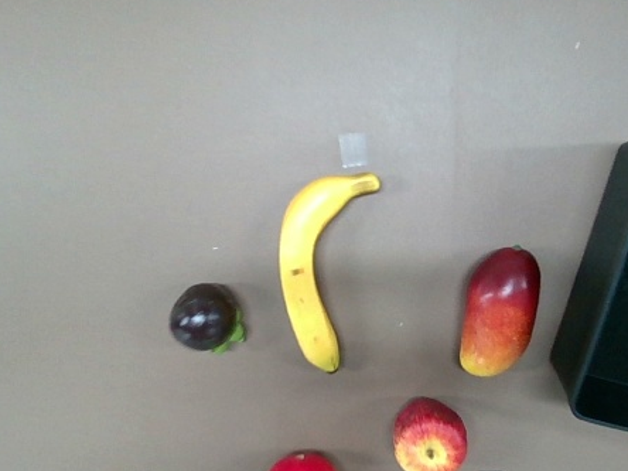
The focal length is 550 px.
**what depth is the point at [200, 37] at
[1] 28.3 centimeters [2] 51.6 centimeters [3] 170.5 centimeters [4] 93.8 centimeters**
[2]

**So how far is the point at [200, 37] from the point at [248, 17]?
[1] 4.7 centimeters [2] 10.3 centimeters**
[1]

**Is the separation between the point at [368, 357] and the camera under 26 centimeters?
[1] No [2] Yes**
[1]

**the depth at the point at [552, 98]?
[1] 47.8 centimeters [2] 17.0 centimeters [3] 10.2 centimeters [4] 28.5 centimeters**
[1]

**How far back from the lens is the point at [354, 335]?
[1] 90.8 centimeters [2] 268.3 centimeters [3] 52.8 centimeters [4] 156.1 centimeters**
[3]

